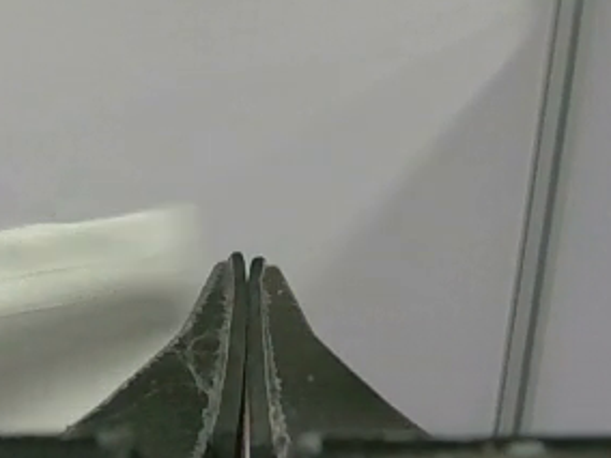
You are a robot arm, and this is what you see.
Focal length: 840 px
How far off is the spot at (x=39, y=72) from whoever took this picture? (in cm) 81.8 centimeters
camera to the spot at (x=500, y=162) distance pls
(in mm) 865 millimeters
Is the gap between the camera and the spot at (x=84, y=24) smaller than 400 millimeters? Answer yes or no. no
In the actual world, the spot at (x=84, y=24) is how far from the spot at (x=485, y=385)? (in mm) 552 millimeters
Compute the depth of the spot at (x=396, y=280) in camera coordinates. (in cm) 87.6 centimeters
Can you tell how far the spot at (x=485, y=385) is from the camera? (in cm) 89.8 centimeters
